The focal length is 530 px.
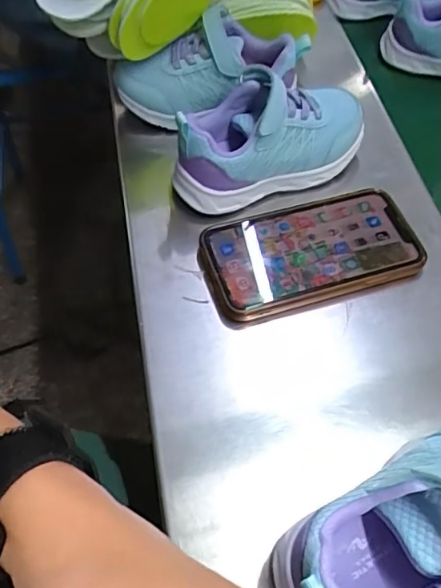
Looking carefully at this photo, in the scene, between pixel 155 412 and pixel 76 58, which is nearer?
pixel 155 412

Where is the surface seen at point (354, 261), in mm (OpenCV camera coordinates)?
(95, -23, 376)

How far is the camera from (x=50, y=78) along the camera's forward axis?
0.937 m

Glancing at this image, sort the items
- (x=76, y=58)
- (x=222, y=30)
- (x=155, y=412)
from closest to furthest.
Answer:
(x=155, y=412)
(x=222, y=30)
(x=76, y=58)

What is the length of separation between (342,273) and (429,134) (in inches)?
8.78

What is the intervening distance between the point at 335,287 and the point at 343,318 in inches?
0.88

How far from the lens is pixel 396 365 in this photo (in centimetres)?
34.8

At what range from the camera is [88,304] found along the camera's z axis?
46.40 inches

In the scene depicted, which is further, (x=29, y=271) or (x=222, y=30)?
(x=29, y=271)

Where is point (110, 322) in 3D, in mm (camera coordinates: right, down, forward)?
(-239, 62, 1138)

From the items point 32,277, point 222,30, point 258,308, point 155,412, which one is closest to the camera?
point 155,412

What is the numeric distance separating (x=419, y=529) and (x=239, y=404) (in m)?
0.123

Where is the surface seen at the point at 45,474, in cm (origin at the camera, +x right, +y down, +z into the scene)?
(-5.9, 6.1, 17.5)

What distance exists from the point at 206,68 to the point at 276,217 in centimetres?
14.1

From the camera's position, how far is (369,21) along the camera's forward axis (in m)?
0.600

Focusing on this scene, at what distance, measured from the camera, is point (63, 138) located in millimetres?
1467

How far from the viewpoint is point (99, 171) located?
5.365 feet

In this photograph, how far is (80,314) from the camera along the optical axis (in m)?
1.170

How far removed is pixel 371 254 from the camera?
1.249 ft

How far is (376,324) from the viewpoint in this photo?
364mm

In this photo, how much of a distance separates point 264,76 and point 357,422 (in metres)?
0.249

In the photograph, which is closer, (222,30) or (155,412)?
(155,412)

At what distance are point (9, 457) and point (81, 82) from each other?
0.887 m
